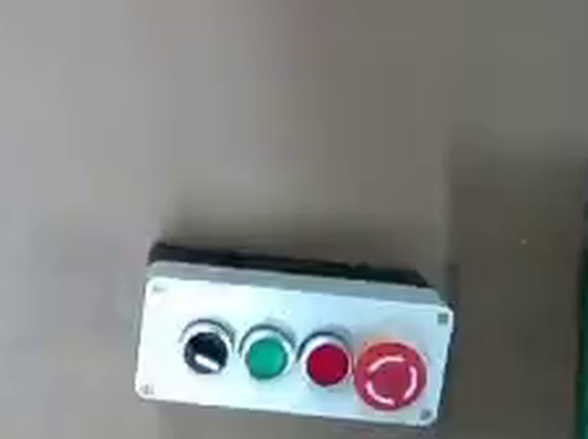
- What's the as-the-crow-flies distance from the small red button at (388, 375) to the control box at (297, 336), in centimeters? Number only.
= 5.2
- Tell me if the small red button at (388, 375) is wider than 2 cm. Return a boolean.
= true
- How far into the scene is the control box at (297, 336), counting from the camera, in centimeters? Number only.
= 55.4
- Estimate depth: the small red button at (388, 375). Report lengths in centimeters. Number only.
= 53.9
